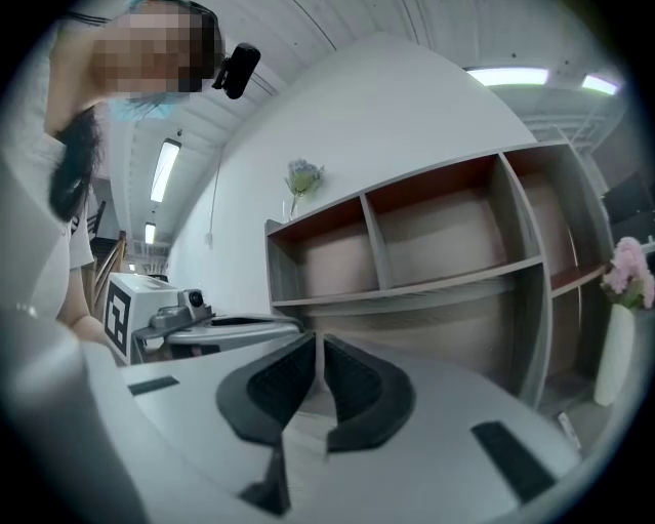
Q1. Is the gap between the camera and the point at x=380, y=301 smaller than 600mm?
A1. Yes.

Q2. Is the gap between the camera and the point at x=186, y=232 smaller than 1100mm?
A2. No.

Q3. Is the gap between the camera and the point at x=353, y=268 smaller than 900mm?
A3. Yes.

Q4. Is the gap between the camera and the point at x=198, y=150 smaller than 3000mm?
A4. Yes.

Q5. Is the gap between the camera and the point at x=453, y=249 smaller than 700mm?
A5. Yes.

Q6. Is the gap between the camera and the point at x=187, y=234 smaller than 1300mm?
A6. No.

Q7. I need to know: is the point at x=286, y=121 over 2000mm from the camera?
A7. No.

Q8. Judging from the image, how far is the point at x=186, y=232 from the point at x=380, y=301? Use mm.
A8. 2649mm.

